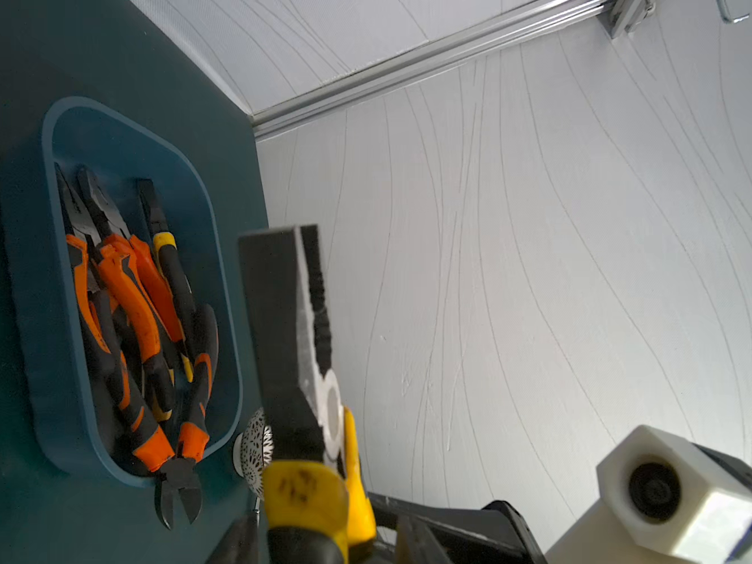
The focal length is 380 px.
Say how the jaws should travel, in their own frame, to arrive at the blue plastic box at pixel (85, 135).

18.0 centimetres to the left, 8.0 centimetres up, 24.7 centimetres forward

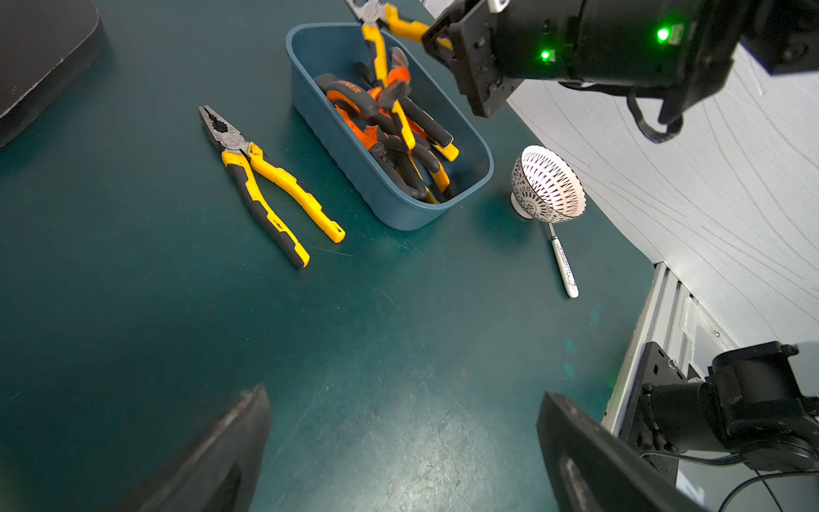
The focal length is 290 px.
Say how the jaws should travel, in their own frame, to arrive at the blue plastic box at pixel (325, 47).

9.3 centimetres to the left, 13.2 centimetres up, 33.9 centimetres forward

